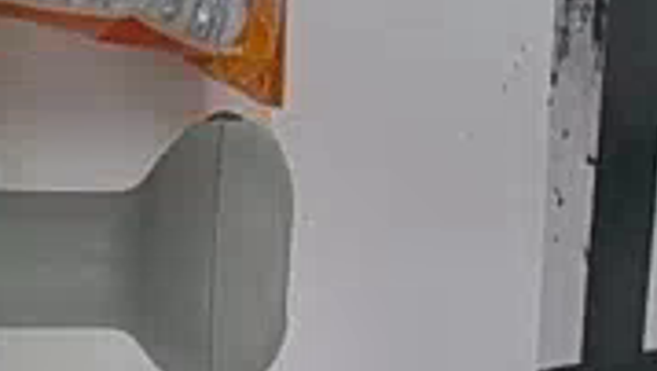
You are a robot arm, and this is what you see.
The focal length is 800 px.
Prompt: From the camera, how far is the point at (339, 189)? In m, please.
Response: 0.41

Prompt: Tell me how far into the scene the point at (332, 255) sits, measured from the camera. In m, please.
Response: 0.41

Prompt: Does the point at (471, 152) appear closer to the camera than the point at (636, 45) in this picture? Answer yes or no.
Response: yes

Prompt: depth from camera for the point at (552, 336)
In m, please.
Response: 1.96

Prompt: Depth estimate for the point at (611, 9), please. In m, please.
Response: 2.07

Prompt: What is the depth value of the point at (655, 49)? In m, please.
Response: 2.23

